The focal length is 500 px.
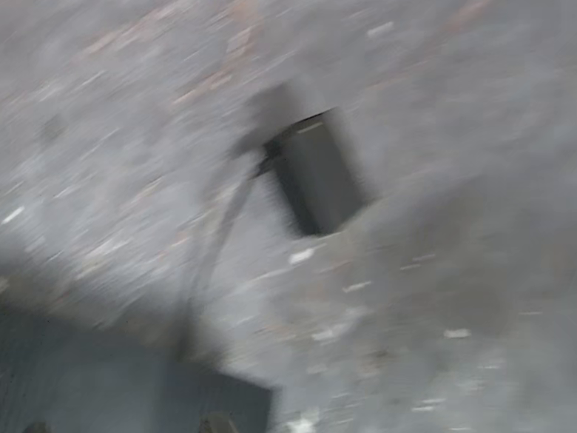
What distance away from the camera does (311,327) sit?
275mm

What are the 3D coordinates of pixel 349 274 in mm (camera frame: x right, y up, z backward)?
(28, -28, -297)

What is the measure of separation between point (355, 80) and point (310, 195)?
101 millimetres

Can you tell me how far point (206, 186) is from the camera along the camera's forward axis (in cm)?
24.0

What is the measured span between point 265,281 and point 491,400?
0.179 metres

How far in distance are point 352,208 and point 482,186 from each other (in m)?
0.154

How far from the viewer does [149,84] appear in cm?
22.4

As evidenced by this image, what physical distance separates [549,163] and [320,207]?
0.260 m

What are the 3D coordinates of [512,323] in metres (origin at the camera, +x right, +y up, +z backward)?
(0.132, -0.061, -0.389)

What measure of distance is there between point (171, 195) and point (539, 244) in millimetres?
292

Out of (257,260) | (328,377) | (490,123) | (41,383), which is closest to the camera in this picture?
(41,383)

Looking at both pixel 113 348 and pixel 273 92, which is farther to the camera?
pixel 273 92

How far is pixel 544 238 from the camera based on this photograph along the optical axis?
427mm

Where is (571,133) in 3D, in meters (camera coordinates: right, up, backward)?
(0.207, 0.064, -0.474)

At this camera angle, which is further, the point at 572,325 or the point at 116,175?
the point at 572,325

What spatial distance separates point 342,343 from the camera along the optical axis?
28.8cm

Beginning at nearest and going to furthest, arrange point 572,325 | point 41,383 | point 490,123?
point 41,383, point 490,123, point 572,325

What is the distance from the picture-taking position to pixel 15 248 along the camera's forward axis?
177 mm

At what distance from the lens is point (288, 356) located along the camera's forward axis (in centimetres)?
26.3

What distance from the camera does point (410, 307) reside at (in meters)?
0.326

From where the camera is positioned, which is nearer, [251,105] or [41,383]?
[41,383]

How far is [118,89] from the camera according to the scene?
0.698 feet

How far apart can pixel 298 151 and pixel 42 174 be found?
0.120 metres
